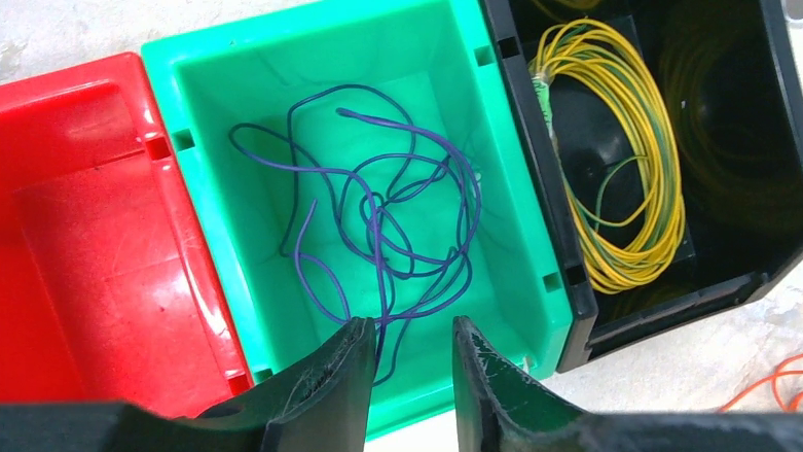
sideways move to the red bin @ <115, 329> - 15.7 cm left
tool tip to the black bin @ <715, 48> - 18.9 cm
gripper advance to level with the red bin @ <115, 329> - 4.1 cm
